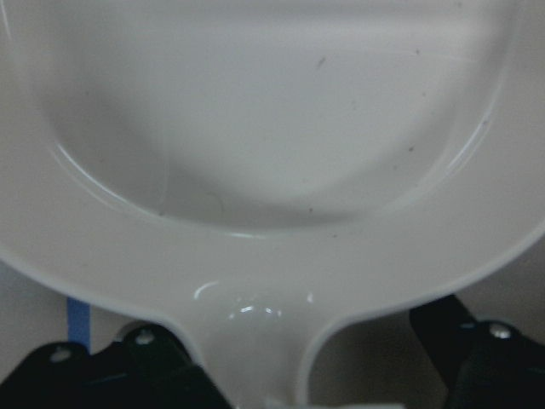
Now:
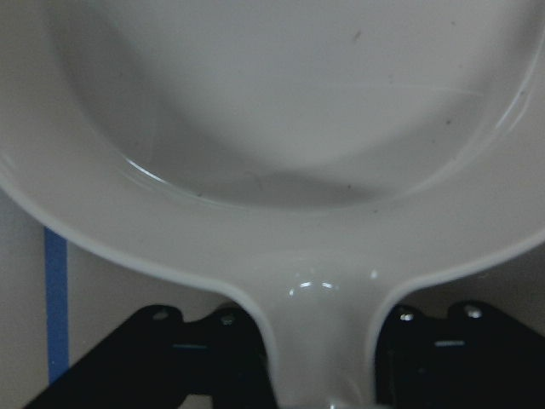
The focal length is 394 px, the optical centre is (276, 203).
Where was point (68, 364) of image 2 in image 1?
hidden
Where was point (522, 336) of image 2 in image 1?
on the gripper
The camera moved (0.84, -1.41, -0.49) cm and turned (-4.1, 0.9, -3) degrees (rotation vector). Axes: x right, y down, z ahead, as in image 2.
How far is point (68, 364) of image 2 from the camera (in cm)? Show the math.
In image 1: hidden, so can't triangulate
Depth by eye ~ 16.9 cm
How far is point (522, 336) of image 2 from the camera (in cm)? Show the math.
In image 1: it moves with the camera, so can't triangulate
Depth by eye ~ 9.6 cm
